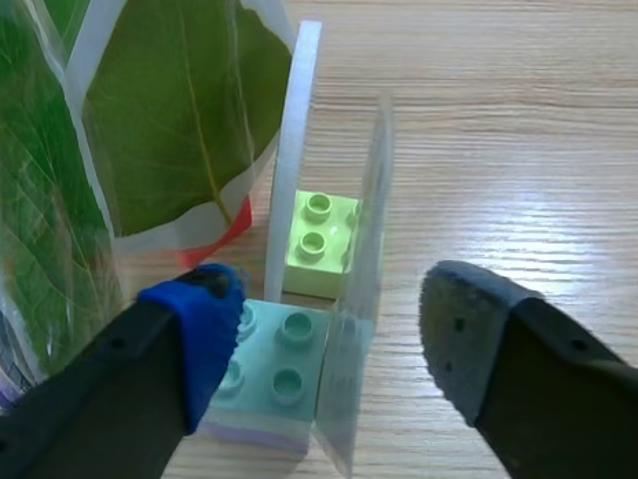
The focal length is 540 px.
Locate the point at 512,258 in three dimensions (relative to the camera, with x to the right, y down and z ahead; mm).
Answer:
(73, 7, 210)

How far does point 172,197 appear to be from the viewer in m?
0.172

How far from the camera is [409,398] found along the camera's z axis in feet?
0.586

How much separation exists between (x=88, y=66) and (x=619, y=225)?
200 millimetres

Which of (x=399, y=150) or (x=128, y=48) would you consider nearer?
(x=128, y=48)

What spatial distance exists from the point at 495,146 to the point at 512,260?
0.189 feet

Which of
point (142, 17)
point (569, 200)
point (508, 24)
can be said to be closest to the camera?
point (142, 17)

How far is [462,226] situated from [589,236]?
49mm

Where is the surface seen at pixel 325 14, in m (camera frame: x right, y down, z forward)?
(0.003, -0.117, 0.287)

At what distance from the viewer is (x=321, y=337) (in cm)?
15.6

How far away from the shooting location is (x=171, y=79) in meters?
0.141

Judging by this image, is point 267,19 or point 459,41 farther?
point 459,41

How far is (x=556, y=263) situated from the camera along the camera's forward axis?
20.9 centimetres

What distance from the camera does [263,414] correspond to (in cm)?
14.6

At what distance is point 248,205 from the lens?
8.07 inches

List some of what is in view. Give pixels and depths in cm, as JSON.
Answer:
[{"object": "mint brick", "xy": [281, 362], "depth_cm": 15.2}, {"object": "tall laminated green leaves", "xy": [168, 103], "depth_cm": 14.6}, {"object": "white leaf card", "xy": [293, 132], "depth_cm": 12.9}]

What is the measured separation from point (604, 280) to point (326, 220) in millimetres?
107

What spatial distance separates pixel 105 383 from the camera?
0.082 m
